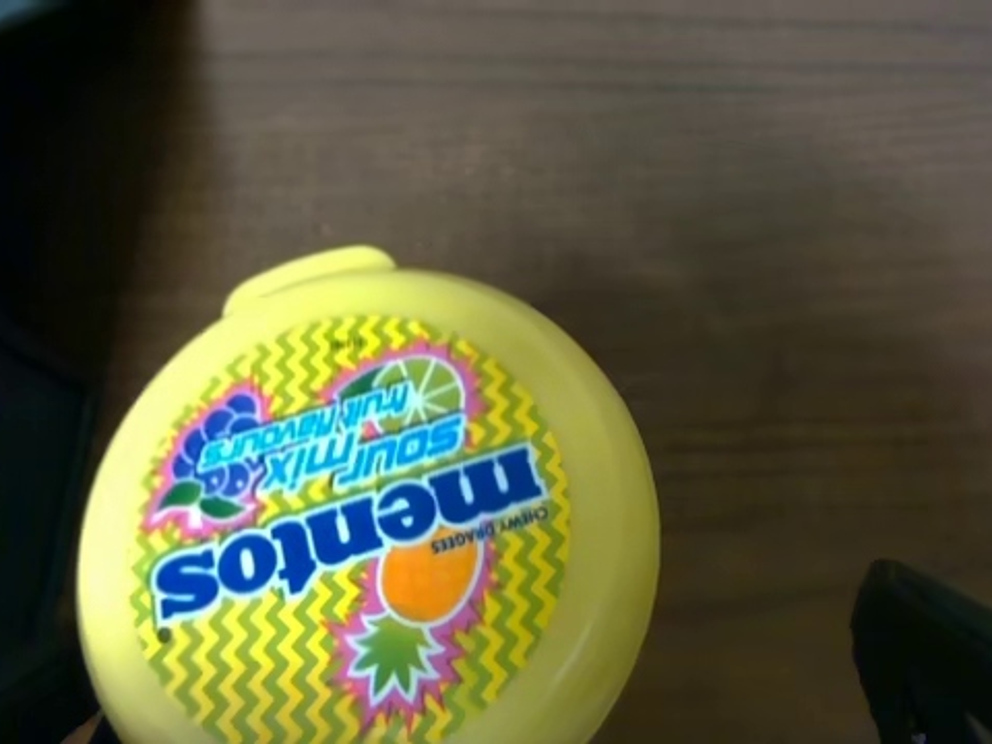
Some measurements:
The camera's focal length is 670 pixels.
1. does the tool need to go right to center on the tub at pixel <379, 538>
no
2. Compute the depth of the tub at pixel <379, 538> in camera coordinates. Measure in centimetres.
5.9 cm
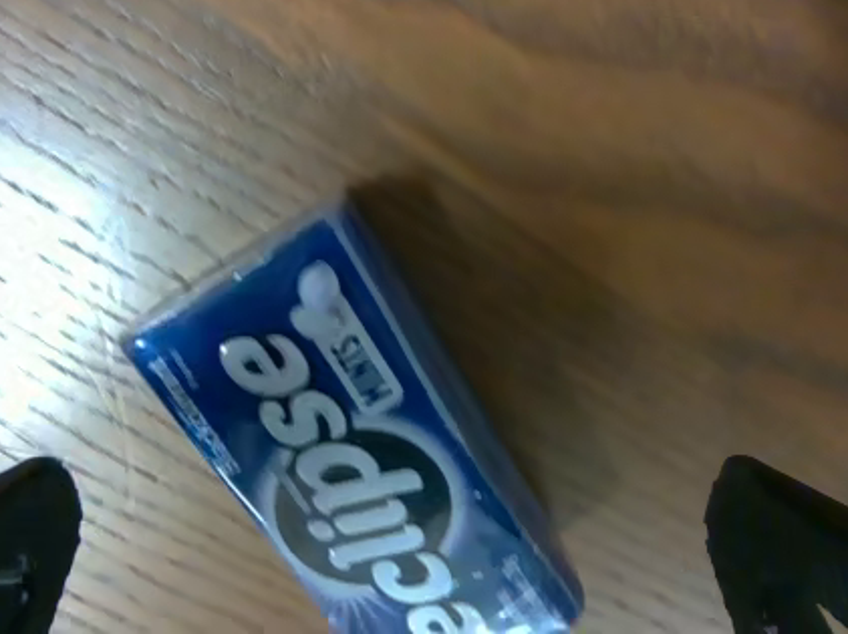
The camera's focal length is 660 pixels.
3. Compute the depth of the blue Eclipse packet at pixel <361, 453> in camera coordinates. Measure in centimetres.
9.5 cm
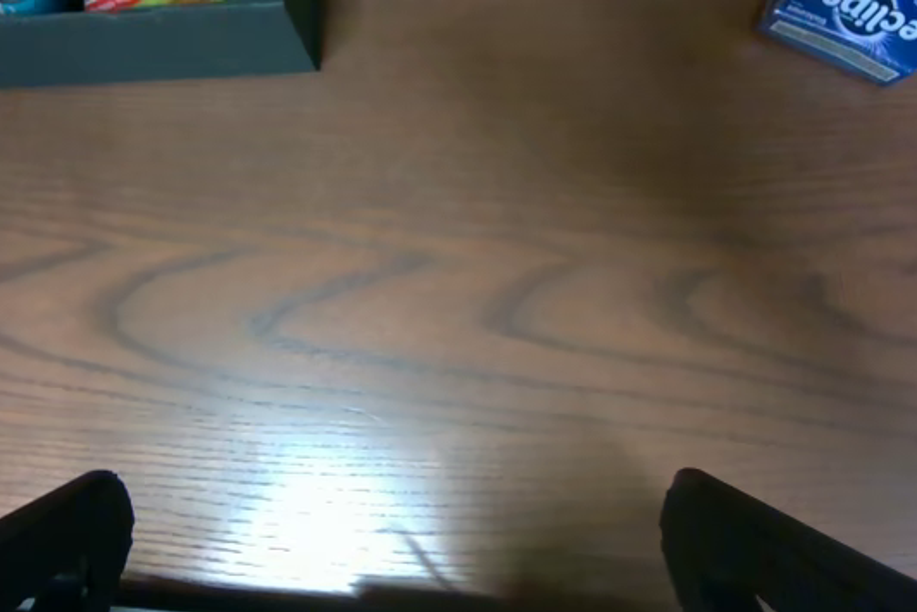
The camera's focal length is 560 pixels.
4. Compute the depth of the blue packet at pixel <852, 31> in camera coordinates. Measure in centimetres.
28.4 cm
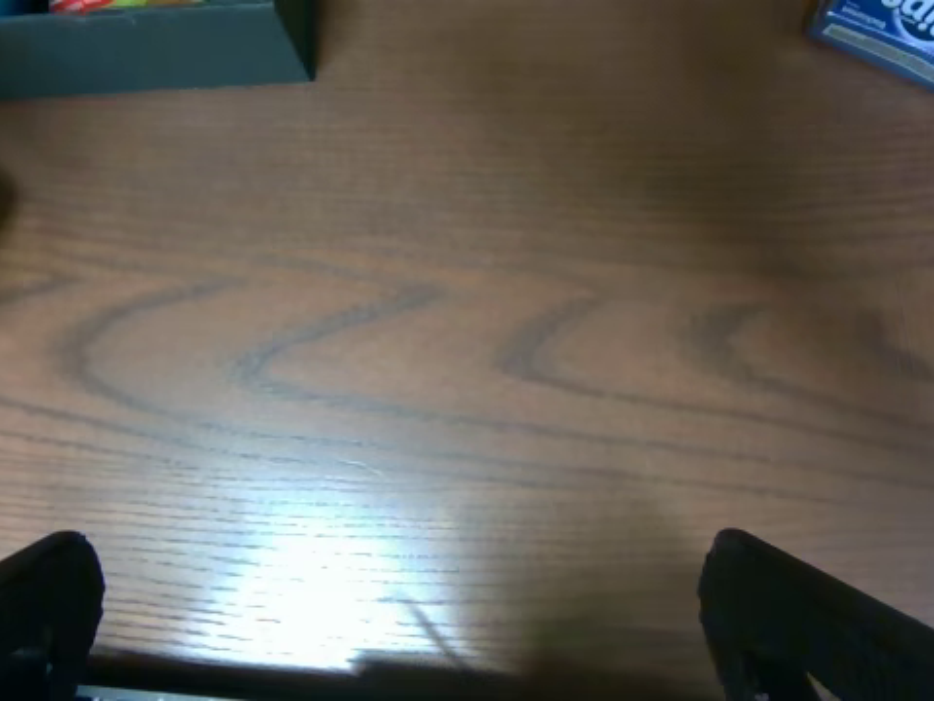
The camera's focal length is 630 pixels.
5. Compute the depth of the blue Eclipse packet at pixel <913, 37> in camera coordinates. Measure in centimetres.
28.4 cm
